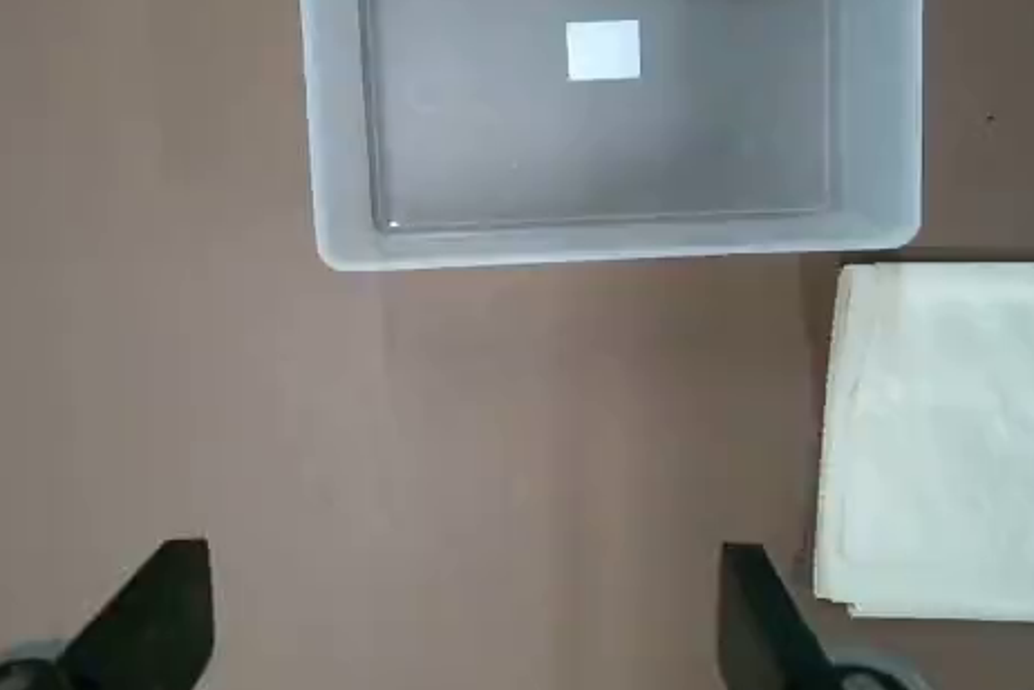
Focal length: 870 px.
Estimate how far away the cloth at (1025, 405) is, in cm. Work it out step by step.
Physical span ~ 24.0 cm
Opposite edges: (1021, 620), (1028, 266)
Span in pixels = sqrt((1028 - 1021)**2 + (620 - 266)**2) = 354 px
Depth = focal length * physical span / span in pixels = 870 * 24.0 / 354 = 59.0 cm
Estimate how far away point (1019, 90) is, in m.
0.552
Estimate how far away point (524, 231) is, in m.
0.550
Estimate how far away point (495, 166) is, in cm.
56.5
